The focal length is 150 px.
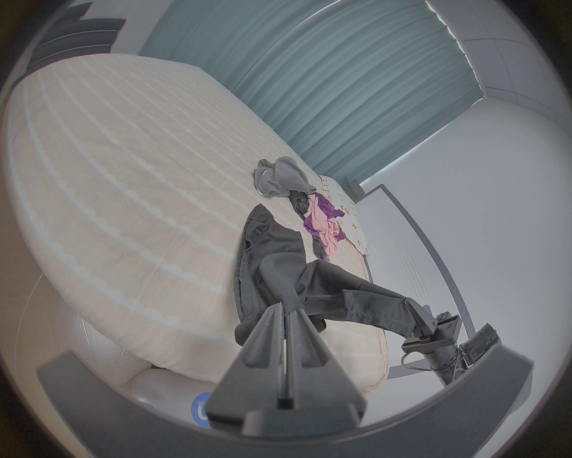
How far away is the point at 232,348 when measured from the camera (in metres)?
0.205

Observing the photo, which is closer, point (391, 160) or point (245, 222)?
point (245, 222)

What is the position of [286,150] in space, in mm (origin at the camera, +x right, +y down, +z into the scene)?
(4, -588, 1075)

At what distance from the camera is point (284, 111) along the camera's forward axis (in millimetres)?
1307

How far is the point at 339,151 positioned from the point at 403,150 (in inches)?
30.32

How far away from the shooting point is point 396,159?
1.416m

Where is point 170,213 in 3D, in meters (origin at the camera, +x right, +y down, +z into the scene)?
(-0.213, -0.029, 0.245)

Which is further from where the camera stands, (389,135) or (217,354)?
(389,135)

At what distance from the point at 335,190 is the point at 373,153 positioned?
0.853 m

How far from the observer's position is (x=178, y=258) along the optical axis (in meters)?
0.221

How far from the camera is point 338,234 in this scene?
658 millimetres

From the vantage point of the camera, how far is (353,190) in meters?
1.578

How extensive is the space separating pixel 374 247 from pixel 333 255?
0.539 metres

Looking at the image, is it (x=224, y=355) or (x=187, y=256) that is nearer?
(x=224, y=355)

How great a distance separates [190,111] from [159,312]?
2.129 feet

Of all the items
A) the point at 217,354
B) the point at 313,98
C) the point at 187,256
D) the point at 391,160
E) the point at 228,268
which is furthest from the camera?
the point at 391,160

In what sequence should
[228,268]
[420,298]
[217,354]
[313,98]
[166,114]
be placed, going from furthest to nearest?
[313,98] → [420,298] → [166,114] → [228,268] → [217,354]

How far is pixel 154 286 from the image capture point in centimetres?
17.3

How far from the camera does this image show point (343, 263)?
72.2cm

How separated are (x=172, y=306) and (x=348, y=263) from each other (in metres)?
0.773

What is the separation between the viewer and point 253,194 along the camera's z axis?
0.474 metres

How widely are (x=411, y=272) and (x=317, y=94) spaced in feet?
5.409

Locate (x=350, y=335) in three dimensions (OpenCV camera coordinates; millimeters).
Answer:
(226, 374, 449)
